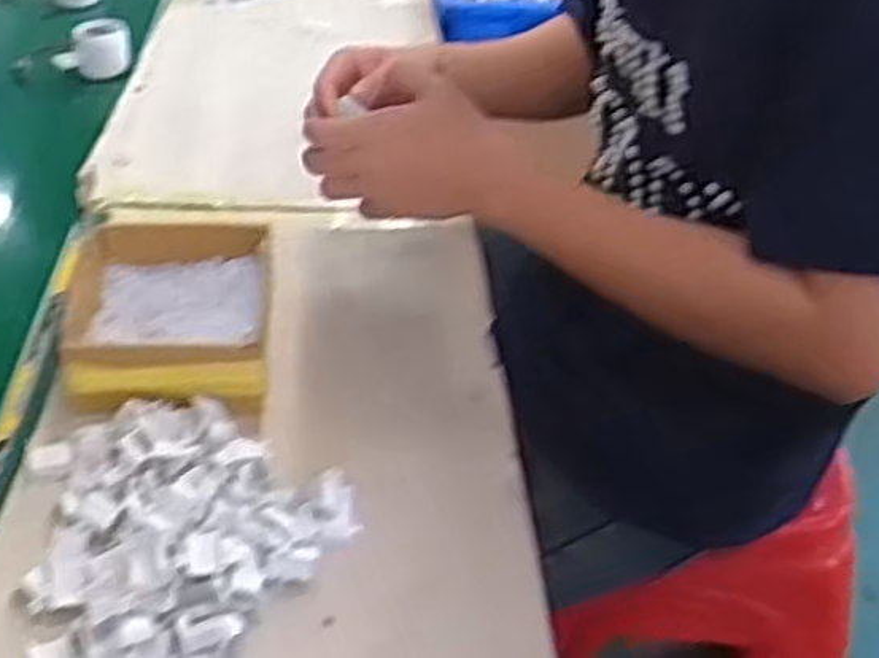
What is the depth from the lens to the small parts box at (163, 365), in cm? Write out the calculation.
Edge pixels: (63, 315), (266, 315)
Real span parallel to the image plane ≈ 14.8 cm
Apparent span = 266 - 63 = 203 px
Focal length ≈ 1060 px
Depth = focal length * real span / apparent span = 1060 * 14.8 / 203 = 77.3 cm
